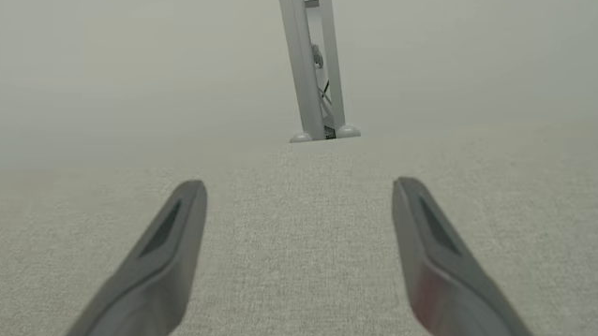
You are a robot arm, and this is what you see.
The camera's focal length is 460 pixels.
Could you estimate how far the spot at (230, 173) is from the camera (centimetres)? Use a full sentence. The camera is separated from the spot at (230, 173) by 39.9 centimetres.
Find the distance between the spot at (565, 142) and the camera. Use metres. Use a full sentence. The estimated depth of the spot at (565, 142) from the camera is 0.364 metres.
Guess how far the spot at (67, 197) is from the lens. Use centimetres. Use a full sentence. The z-distance from the camera to the spot at (67, 197) is 40.5 centimetres.
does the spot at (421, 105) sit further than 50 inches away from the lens no
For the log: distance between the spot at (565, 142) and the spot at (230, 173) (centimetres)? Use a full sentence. Taking depth into account, the spot at (565, 142) and the spot at (230, 173) are 27.1 centimetres apart.
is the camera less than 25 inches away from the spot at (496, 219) yes
